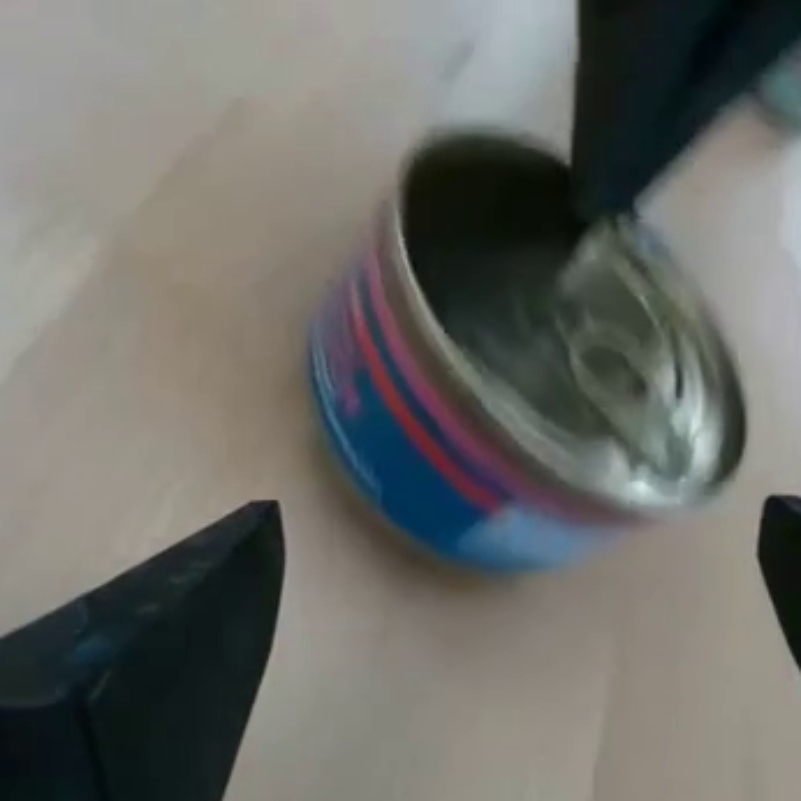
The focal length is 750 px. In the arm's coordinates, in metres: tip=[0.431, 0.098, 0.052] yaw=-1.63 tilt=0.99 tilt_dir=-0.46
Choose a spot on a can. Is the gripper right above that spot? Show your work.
Can: at (515, 371)
Spot straight below the gripper: (352, 624)
Error right in the picture: about 0.008 m
Error up in the picture: about 0.037 m
Picture right, in the arm's axes = (cos(yaw), sin(yaw)) = (cos(-1.63), sin(-1.63)) = (-0.059, -0.998)
Picture up, in the arm's axes = (-sin(yaw), cos(yaw)) = (0.998, -0.059)
Move = error right * picture right + error up * picture up = 0.008 * (-0.059, -0.998) + 0.037 * (0.998, -0.059) = (0.036, -0.010) m
Target = tip + move = (0.431, 0.098) + (0.036, -0.010) = (0.467, 0.088) m
Distance to move = sqrt(0.036^2 + (-0.010)^2) = 0.037 m
Lined up (within 0.02 m)? 0.037 >= 0.02, so no
